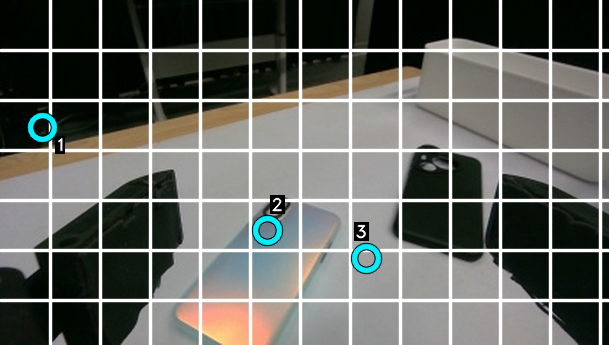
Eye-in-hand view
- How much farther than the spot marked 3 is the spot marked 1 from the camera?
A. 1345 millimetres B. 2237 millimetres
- A.
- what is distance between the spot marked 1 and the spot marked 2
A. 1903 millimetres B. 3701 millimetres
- A.
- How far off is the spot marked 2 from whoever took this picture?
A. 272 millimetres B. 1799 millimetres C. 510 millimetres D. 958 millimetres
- A.
